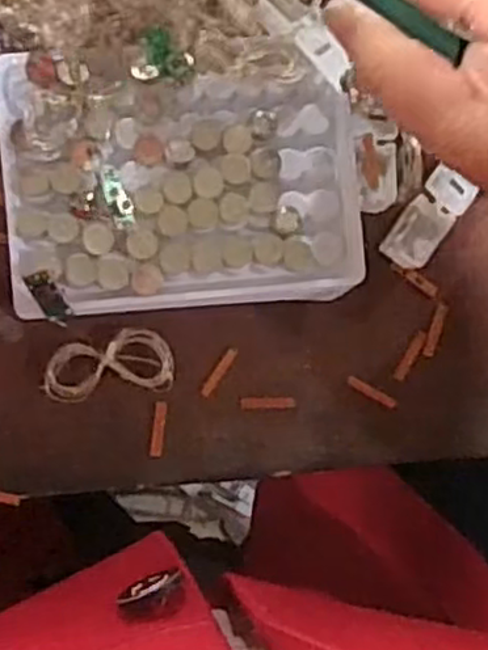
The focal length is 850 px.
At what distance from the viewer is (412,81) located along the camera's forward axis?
10.33 inches

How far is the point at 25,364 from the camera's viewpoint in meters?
0.332

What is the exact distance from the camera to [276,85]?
0.331 m

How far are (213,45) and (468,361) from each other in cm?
16.1

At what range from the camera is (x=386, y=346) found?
0.354 metres

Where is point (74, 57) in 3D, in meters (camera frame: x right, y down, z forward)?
(-0.062, -0.095, 0.314)

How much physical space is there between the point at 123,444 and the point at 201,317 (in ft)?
0.195

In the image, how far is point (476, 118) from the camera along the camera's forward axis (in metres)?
0.260

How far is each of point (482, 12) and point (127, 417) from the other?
184 mm

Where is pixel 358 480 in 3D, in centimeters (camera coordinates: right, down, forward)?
(6.9, 9.5, 51.3)

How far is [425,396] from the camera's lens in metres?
0.356

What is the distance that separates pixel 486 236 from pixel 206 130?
125 millimetres

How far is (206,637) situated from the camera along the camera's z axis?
26.8 cm

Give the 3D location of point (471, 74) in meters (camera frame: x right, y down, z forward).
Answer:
(0.063, -0.069, 0.258)

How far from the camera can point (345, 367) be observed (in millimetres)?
351

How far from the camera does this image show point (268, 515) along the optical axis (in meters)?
0.473

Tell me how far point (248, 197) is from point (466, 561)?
310 mm

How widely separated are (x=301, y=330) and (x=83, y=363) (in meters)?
0.089
